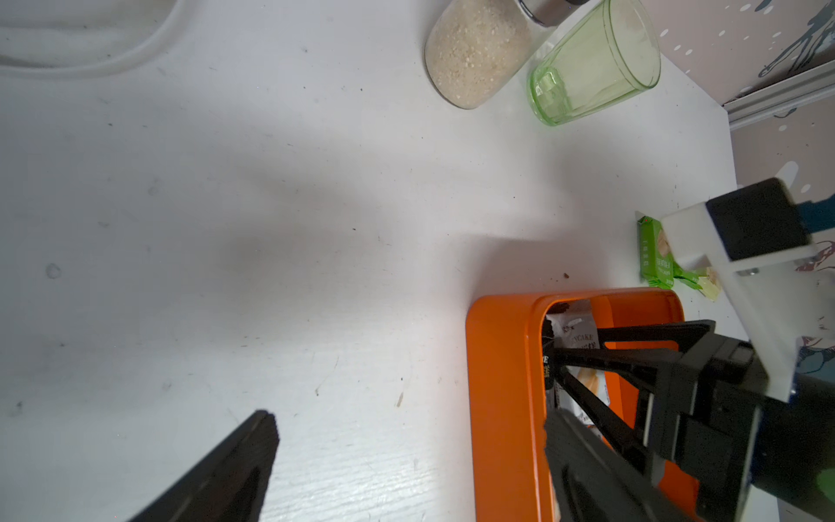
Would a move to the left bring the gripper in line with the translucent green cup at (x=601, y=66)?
No.

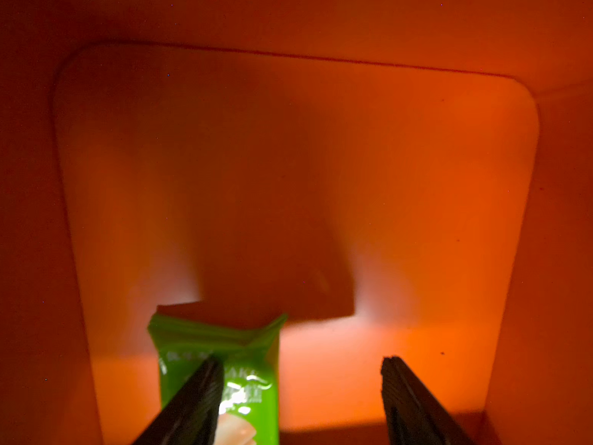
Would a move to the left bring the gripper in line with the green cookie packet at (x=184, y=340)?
Yes.

